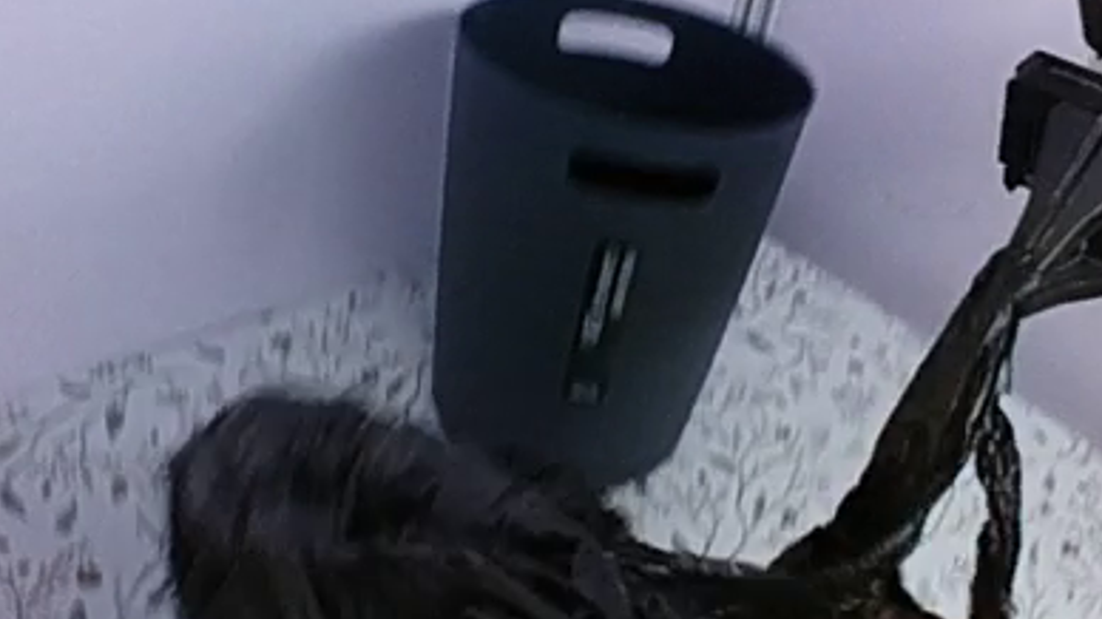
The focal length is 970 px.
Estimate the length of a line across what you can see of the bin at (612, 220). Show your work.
Actual size: about 18.8 cm
Edge pixels: (444, 182), (743, 281)
Size in pixels = sqrt((743 - 444)^2 + (281 - 182)^2) = 315 px
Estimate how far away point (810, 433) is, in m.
0.73
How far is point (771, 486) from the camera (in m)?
0.67
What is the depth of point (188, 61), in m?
0.59
